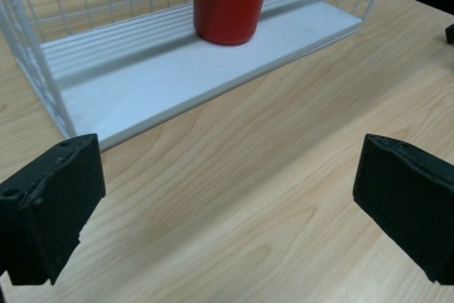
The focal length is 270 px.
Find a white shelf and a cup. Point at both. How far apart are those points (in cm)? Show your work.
White shelf: pixel (150, 82), depth ≈ 25.4 cm
Cup: pixel (228, 20), depth ≈ 27.6 cm
Difference across the image ≈ 10.1 cm
Depth difference = 27.6 - 25.4 = 2.2 cm
Distance = sqrt(difference across the image^2 + depth difference^2) = sqrt(10.1^2 + 2.2^2) = 10.3 cm
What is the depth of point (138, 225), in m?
0.18
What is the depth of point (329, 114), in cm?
27.1
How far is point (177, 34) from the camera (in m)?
0.31
